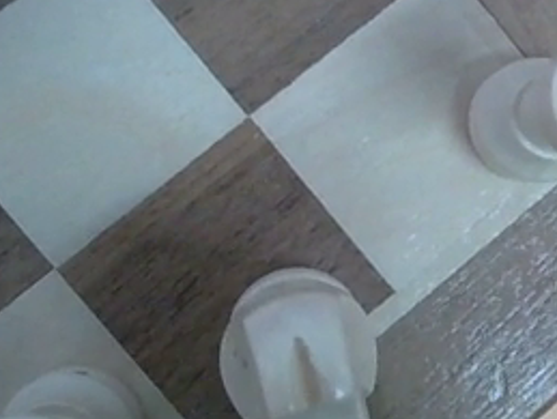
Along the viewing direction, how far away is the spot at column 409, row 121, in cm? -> Around 10.9 centimeters
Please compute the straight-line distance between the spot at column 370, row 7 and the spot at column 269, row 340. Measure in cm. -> Around 5.4 centimeters
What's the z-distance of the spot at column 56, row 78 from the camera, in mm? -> Around 110 millimeters
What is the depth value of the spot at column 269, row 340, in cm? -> Around 7.3 centimeters
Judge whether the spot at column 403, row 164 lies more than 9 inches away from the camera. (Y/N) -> N
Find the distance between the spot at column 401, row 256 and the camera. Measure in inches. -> Around 4.3 inches
